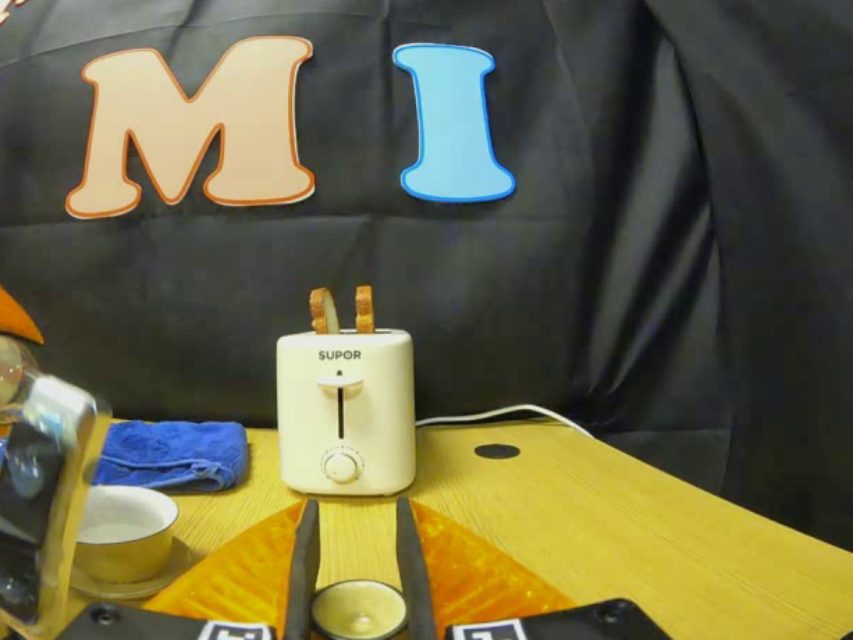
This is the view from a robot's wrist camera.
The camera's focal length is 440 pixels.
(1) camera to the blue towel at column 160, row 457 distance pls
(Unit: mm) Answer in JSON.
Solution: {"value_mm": 417}
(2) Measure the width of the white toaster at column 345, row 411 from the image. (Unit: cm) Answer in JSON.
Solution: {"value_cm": 12.7}
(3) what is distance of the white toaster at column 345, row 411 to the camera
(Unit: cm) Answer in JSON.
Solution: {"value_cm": 38.7}
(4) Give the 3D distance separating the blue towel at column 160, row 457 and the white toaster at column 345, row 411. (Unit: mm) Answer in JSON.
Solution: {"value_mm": 216}
